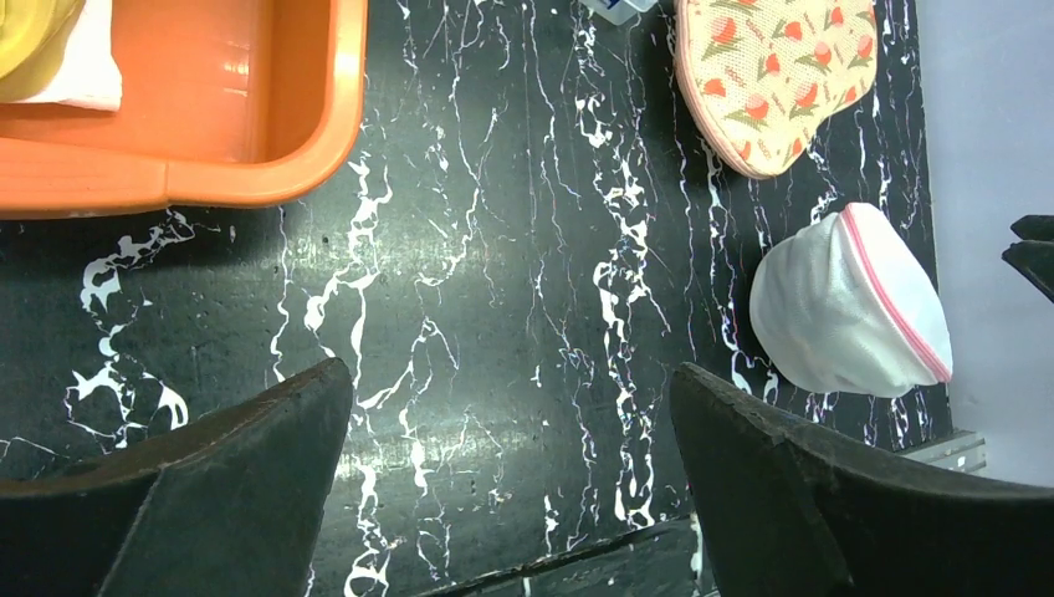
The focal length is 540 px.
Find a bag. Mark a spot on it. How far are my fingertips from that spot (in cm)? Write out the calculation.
Where the fingertips would meet: pixel (508, 367), depth ≈ 14.9 cm
Bag: pixel (847, 314), depth ≈ 41.0 cm
Forward = object depth − fingertip depth = 41.0 − 14.9 = 26.1 cm
Right of the fingertips ≈ 25.6 cm
Down from the fingertips ≈ -1.0 cm
Straight-line distance = √(forward² + right² + down²) = √(26.1² + 25.6² + (-1.0)²) = 36.6 cm
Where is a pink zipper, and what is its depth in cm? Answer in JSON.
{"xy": [920, 347], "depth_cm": 39.1}
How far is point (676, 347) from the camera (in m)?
0.460
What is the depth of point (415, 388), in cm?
35.0
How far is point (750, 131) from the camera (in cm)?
44.2
